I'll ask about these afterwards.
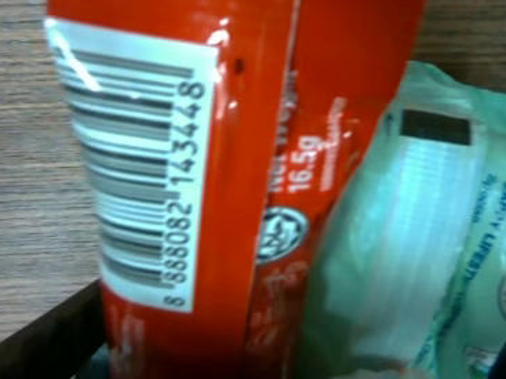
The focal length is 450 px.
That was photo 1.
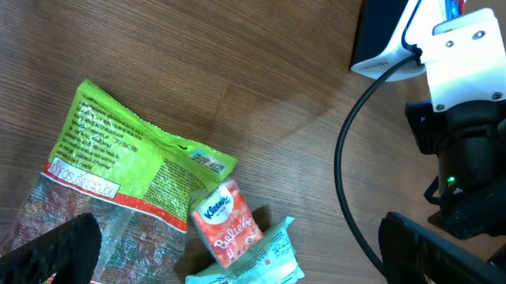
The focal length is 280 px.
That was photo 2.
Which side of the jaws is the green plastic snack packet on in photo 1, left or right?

right

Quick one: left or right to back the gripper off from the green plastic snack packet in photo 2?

right

